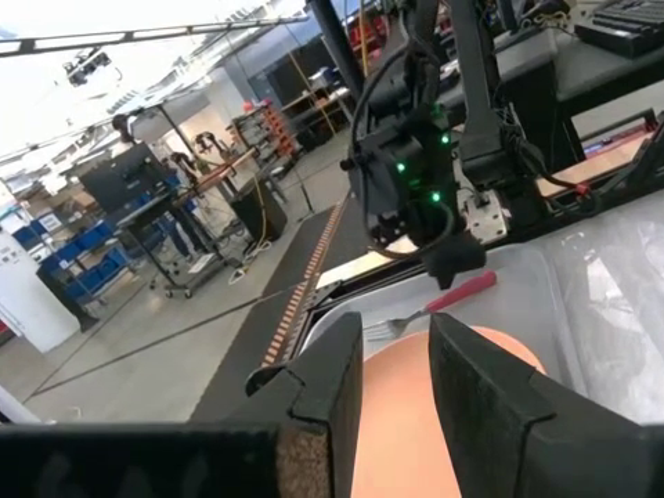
[request] What depth does the camera see the spot at pixel (213, 69) at?
Options: 5.4 meters | 3.4 meters
[reply] 5.4 meters
[request] What depth does the camera see the spot at pixel (129, 419) at?
Options: 0.3 meters | 0.6 meters | 2.9 meters | 1.3 meters
[reply] 2.9 meters
[request] What depth does the camera see the spot at pixel (184, 310) at?
Options: 6.7 meters | 4.2 meters
[reply] 4.2 meters
[request] What depth does the camera see the spot at pixel (342, 338) at? Roughly is fine.
[reply] 0.1 meters
[request] What depth does the camera see the spot at pixel (82, 392) at?
Options: 7.0 meters | 3.8 meters | 13.0 meters | 24.0 meters
[reply] 3.8 meters
[request] What depth does the camera see the spot at pixel (446, 455) at?
Options: 1.2 meters | 2.0 meters | 0.7 meters | 0.4 meters
[reply] 0.4 meters
[request] In three-dimensional space, how far apart are the spot at pixel (562, 408) and the spot at pixel (213, 69)?
Options: 11.9 meters | 8.4 meters | 5.9 meters | 4.2 meters
[reply] 5.9 meters
